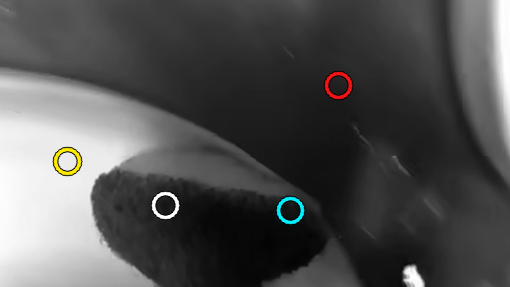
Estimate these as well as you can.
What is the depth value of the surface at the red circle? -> Looks like 12 centimetres.
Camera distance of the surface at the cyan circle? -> It's 8 centimetres away.
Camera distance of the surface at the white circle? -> That's 7 centimetres.
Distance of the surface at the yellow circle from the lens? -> The camera is 8 centimetres from the surface at the yellow circle.
